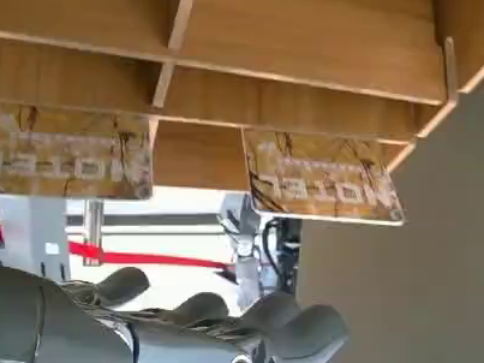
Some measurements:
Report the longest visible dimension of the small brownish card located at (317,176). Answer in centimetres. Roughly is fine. 5
